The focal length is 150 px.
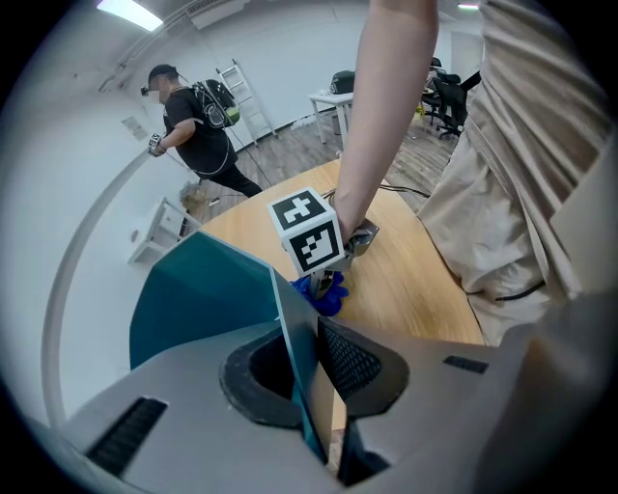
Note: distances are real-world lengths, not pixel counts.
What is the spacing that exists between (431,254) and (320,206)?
36.0 cm

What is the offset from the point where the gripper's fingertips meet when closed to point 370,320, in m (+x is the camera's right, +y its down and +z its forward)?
(0.130, 0.117, 0.193)

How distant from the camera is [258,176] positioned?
2.23 meters

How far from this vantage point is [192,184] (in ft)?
8.17

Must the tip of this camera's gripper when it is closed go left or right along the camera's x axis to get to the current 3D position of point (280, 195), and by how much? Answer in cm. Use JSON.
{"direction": "left", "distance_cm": 13.1}

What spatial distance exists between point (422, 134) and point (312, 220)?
3.08 meters

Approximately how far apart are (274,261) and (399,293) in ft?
1.16

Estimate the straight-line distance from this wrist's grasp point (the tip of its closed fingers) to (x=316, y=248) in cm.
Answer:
7.7

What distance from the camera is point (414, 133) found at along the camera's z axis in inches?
69.43

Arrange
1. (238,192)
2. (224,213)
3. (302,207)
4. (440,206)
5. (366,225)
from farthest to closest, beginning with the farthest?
(238,192)
(224,213)
(440,206)
(366,225)
(302,207)

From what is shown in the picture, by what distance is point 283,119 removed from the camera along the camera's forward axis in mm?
2826

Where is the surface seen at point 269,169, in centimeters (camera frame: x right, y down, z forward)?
(-67.5, -130.3, 222.8)

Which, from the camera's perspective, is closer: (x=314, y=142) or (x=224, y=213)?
(x=224, y=213)

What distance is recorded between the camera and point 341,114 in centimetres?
125.2

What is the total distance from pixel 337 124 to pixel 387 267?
107.34 inches

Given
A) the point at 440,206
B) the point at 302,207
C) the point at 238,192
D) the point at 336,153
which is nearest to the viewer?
the point at 302,207

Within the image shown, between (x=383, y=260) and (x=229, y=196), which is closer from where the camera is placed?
(x=383, y=260)

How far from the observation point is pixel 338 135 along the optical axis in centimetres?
219.4

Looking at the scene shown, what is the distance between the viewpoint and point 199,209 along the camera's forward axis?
2387mm

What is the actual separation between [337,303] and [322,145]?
261.9 cm

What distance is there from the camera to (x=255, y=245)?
49.2 cm

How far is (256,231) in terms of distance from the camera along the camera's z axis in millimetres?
523

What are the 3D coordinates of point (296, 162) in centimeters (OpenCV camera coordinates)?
(-21.0, -132.4, 209.1)

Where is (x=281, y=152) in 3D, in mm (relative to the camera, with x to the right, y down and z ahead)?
(-534, -1747, 2405)

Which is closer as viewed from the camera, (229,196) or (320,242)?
(320,242)

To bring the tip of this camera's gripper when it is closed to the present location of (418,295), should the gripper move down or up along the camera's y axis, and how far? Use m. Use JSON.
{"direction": "down", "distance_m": 0.063}

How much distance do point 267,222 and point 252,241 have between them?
0.298ft
